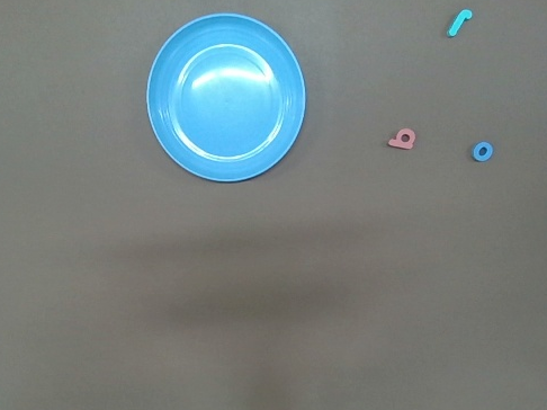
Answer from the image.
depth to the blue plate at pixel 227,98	557 mm
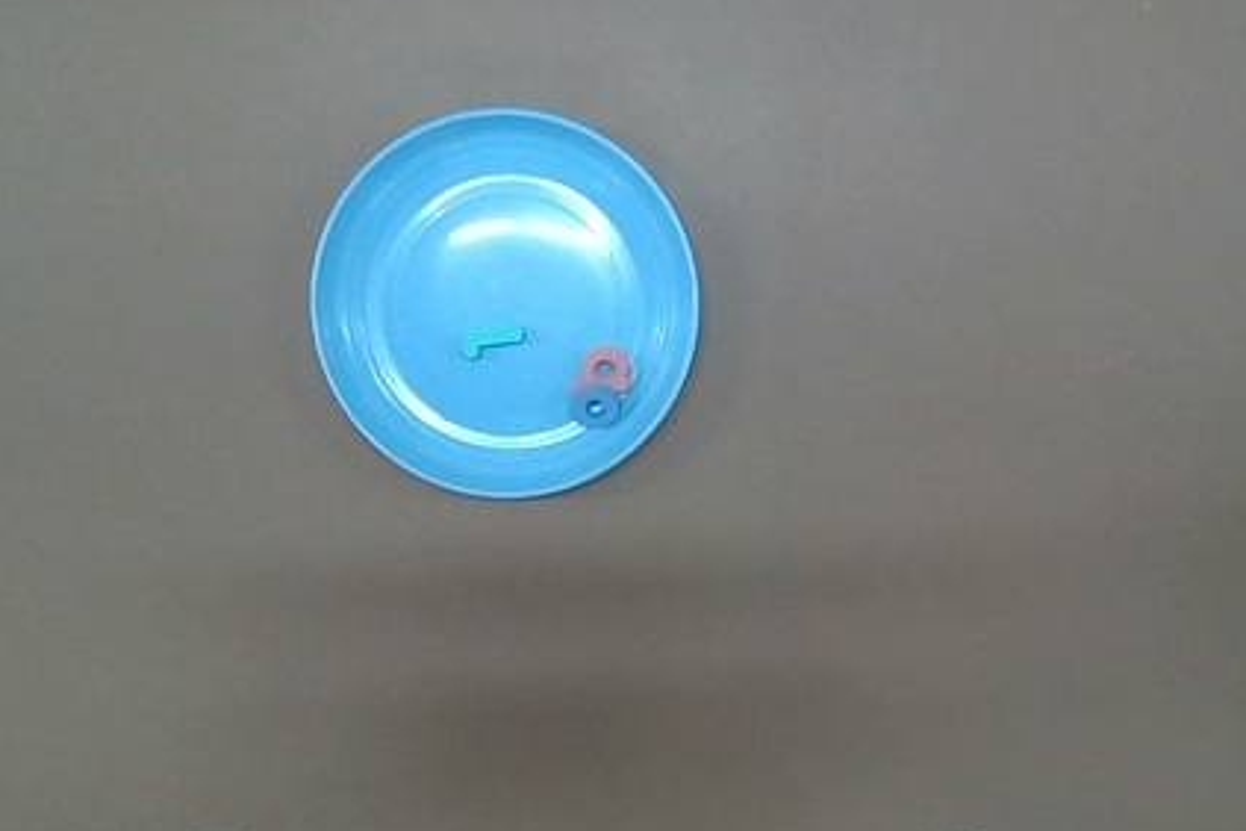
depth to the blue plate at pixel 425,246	594 mm
